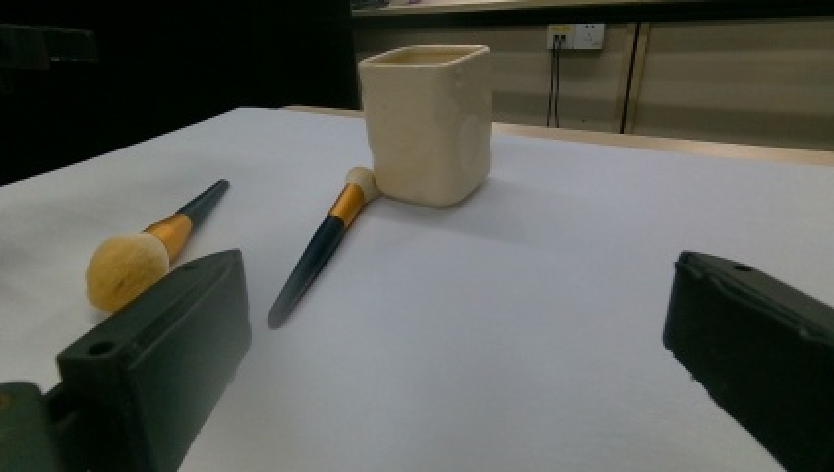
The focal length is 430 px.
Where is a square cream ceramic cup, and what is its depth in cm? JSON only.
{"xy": [427, 83], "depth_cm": 28.1}
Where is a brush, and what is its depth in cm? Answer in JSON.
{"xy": [360, 191], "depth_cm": 34.1}
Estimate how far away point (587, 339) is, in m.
0.208
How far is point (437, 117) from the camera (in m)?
0.292
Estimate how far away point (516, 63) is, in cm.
149.9
